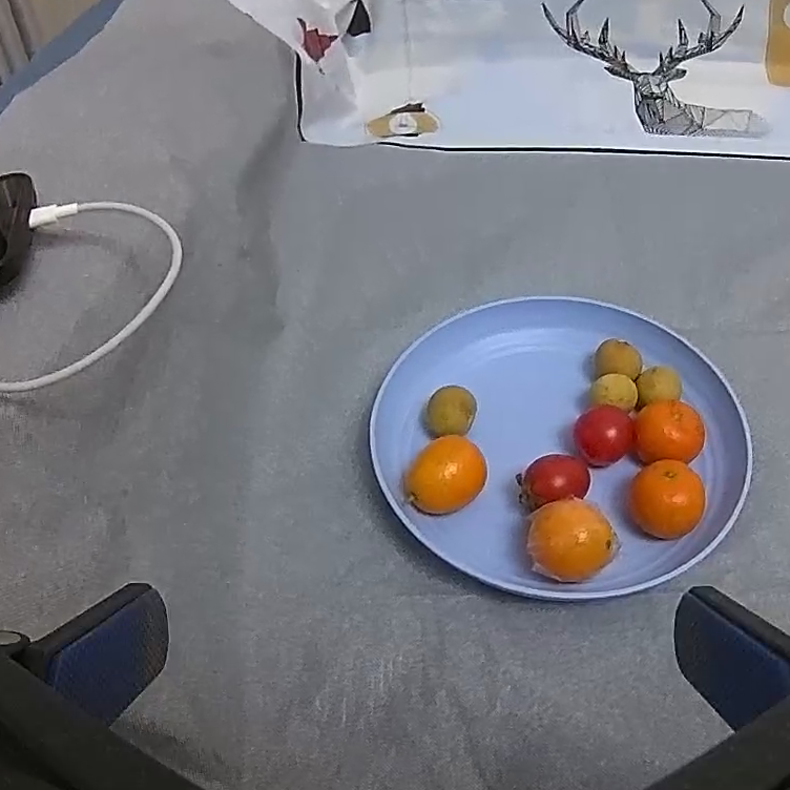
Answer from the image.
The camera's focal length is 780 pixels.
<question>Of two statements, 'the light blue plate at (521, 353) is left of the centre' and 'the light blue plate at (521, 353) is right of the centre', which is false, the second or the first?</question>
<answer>the first</answer>
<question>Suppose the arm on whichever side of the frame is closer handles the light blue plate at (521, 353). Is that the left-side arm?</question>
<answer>no</answer>
